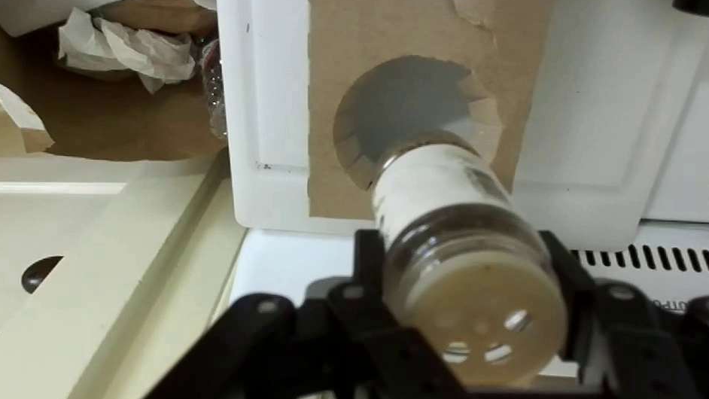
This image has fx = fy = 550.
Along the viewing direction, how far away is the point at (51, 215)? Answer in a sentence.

The distance between the lens and the point at (51, 215) is 85.4 cm.

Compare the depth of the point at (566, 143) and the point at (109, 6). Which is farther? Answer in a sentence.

In this photo, of the point at (566, 143) and the point at (109, 6), the more distant one is the point at (109, 6).

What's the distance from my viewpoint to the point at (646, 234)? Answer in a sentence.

The camera sees the point at (646, 234) at a depth of 43.2 cm.

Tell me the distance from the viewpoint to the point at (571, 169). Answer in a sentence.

The picture puts the point at (571, 169) at a depth of 37.5 cm.

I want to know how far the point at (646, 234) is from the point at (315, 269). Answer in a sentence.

The actual distance between the point at (646, 234) and the point at (315, 269) is close to 25.9 cm.

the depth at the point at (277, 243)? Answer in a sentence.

The point at (277, 243) appears at a camera distance of 41.2 cm.

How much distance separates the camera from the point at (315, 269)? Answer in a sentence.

Measured from the camera, the point at (315, 269) is 39.9 cm away.

